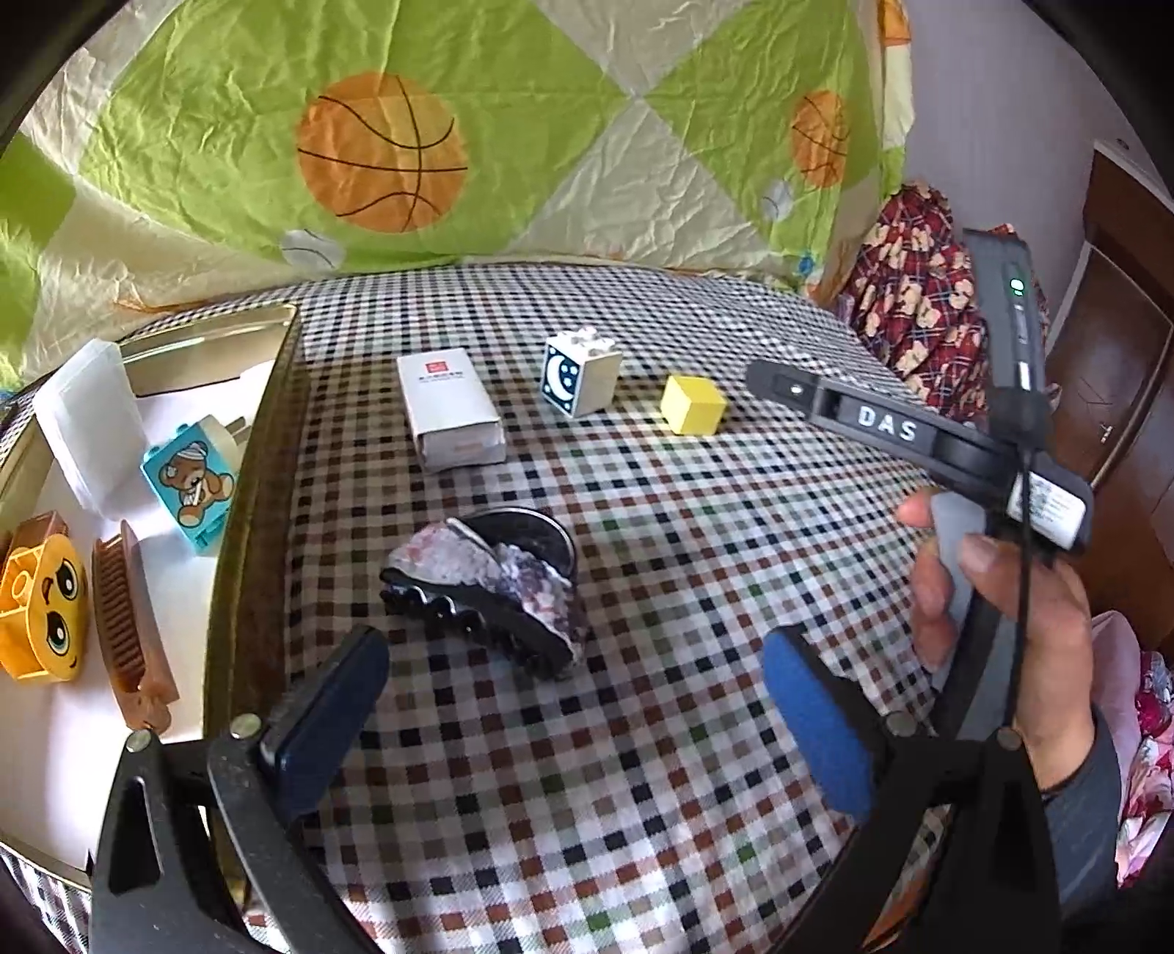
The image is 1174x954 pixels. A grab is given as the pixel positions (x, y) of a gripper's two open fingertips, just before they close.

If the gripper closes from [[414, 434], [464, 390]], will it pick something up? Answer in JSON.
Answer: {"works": false, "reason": "too_narrow"}

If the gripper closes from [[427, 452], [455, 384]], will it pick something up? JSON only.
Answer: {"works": false, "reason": "too_narrow"}

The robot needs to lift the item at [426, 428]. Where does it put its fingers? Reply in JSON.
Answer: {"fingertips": [[383, 428], [499, 407]]}

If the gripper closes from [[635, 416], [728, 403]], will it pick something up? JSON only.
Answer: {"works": true}

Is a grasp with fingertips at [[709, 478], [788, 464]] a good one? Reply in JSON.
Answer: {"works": false, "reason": "misses"}

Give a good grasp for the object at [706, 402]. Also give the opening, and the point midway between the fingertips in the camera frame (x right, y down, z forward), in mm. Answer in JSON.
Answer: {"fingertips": [[652, 385], [732, 443]], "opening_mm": 66, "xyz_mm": [72, -55, 267]}

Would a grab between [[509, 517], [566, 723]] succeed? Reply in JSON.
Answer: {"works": true}

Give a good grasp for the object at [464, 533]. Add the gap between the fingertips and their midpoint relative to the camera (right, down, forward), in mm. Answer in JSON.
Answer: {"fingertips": [[357, 586], [588, 573]], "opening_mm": 86, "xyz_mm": [-36, 29, 157]}

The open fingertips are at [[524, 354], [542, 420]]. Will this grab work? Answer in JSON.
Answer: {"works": false, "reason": "slips"}

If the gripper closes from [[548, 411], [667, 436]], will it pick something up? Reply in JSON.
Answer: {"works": false, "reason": "slips"}

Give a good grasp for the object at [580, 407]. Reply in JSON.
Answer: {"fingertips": [[524, 372], [631, 394]]}

